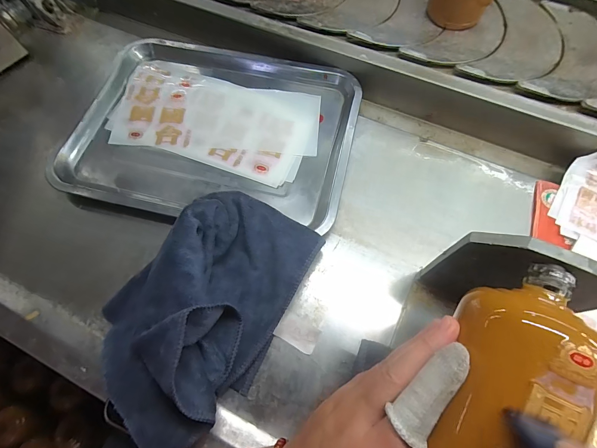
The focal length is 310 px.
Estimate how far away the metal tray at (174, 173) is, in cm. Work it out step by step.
Opposite edges: (61, 146), (342, 195)
Physical size ≈ 36.7 cm
Size in the image = √((342 − 61)² + (195 − 146)²) = 285 px
Distance = focal length × physical size / size in the image = 310 × 36.7 / 285 = 39.9 cm
